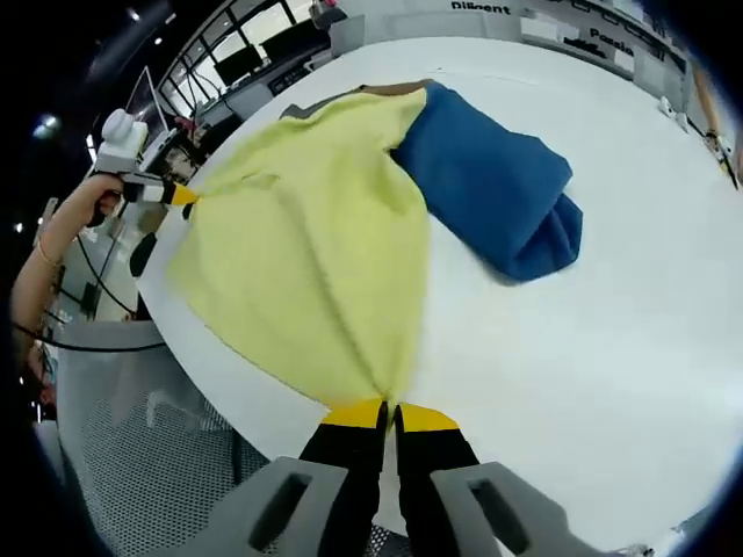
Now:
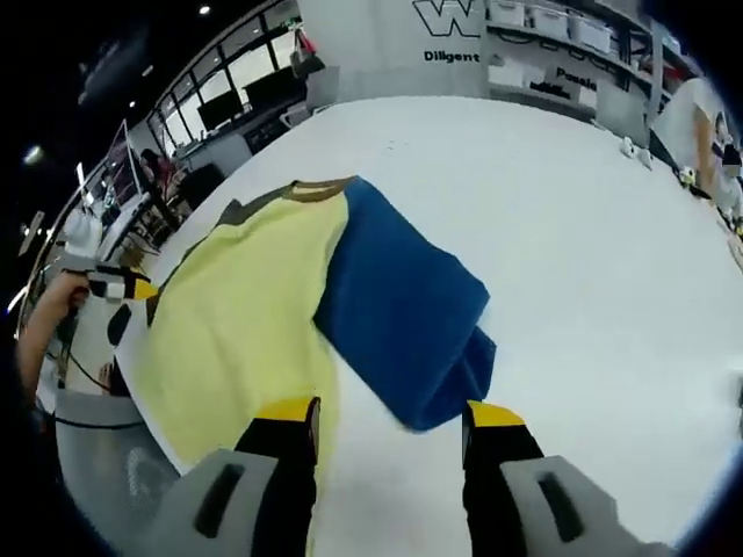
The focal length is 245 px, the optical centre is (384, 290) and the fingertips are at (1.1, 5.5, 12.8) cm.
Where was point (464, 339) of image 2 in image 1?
[553, 199]
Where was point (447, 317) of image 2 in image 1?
[533, 182]
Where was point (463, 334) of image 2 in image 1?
[551, 196]
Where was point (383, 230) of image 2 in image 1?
[458, 117]
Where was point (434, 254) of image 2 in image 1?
[514, 137]
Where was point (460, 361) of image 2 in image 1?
[550, 217]
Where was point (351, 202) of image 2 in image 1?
[428, 94]
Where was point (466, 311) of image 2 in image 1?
[552, 179]
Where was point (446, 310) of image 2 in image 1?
[531, 177]
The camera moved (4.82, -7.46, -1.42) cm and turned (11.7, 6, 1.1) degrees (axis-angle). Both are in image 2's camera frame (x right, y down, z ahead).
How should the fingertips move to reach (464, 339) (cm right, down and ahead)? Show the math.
Match in image 1: (553, 199)
Lens distortion: too large to triangulate
Estimated depth ≈ 17.0 cm
Right of the camera ≈ 5.9 cm
Down from the camera ≈ 3.6 cm
From the fingertips = (right, down, depth) - fingertips = (5.9, 3.6, 17.0) - (1.1, 5.5, 12.8) = (4.8, -1.9, 4.2) cm
Would the fingertips close on that exact spot? no
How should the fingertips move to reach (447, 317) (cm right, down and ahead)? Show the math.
Match in image 1: (533, 182)
Lens distortion: too large to triangulate
Estimated depth ≈ 18.3 cm
Right of the camera ≈ 4.9 cm
Down from the camera ≈ 2.1 cm
From the fingertips = (right, down, depth) - fingertips = (4.9, 2.1, 18.3) - (1.1, 5.5, 12.8) = (3.8, -3.4, 5.5) cm
Would the fingertips close on that exact spot? no
